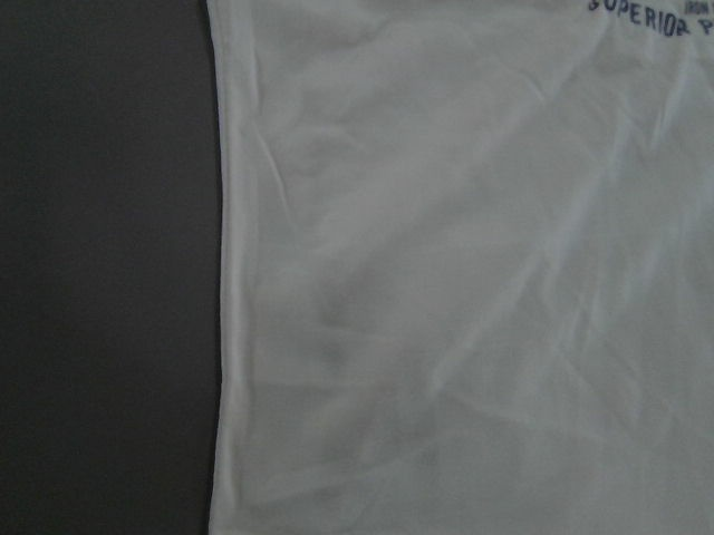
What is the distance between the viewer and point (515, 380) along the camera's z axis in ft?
0.637

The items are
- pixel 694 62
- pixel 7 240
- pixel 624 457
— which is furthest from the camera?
pixel 694 62

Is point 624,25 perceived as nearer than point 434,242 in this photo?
No

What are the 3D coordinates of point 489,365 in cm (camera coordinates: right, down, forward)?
(4.9, 3.5, 19.3)

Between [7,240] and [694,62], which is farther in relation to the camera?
[694,62]

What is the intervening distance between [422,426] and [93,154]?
0.500 feet

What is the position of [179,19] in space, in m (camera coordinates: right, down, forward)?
(-0.067, -0.094, 0.194)

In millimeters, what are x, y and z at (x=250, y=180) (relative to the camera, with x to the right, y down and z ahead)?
(-39, -33, 189)

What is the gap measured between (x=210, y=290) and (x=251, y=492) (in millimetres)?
71

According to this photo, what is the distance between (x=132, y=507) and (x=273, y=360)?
0.066 m

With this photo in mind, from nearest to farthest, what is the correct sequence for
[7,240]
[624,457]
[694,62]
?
[7,240], [624,457], [694,62]

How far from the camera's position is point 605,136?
207mm

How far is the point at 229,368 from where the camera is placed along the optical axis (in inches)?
7.10

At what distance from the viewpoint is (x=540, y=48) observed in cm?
21.0

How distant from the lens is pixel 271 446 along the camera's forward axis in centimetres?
17.9

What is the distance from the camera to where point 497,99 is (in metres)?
0.205

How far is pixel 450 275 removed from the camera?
19.5cm

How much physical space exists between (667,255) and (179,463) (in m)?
0.199

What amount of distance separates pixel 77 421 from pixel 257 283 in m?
0.075

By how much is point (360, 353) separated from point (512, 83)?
12.2 cm

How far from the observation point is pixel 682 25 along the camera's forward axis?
22.3 centimetres

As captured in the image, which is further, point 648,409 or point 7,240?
point 648,409

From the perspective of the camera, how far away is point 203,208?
0.613 ft
